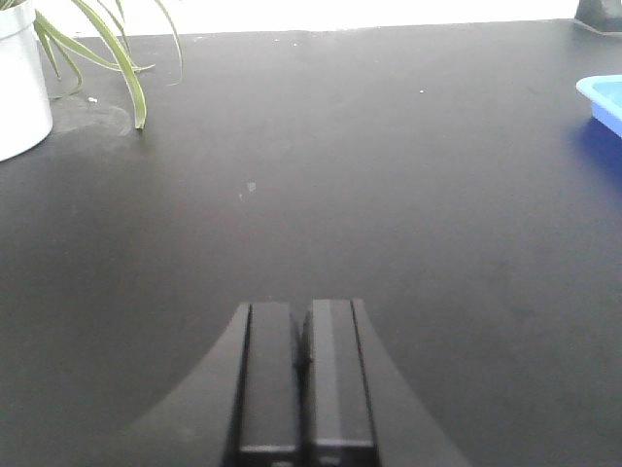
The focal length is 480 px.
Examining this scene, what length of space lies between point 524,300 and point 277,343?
24.1 centimetres

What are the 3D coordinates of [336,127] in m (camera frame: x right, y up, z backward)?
(0.037, 0.089, -0.499)

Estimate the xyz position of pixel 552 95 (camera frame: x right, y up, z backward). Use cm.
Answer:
(28.2, 13.3, -54.3)

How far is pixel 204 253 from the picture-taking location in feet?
1.122

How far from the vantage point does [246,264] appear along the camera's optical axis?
0.331m

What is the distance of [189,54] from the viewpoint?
707 mm

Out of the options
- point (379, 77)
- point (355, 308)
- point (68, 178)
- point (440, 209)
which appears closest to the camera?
point (355, 308)

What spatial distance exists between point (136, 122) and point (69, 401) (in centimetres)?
33.1

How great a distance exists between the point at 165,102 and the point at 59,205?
0.219 m

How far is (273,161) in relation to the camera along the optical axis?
1.469 feet

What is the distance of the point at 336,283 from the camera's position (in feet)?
1.026

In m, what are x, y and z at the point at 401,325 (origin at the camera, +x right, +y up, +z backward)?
(0.059, -0.066, -0.282)

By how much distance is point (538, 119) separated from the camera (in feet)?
1.630

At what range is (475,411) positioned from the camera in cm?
23.6

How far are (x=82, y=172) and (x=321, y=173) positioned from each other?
0.219m

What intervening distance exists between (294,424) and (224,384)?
14 millimetres

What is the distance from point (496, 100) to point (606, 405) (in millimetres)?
380

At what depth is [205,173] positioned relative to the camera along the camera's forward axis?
1.424ft

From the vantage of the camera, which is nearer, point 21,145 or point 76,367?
point 76,367

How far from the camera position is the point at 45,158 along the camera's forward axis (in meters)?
0.464

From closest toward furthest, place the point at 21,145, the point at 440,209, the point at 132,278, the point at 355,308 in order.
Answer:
the point at 355,308
the point at 132,278
the point at 440,209
the point at 21,145

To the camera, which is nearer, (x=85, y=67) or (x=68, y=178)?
(x=68, y=178)

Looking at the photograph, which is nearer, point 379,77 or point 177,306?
point 177,306
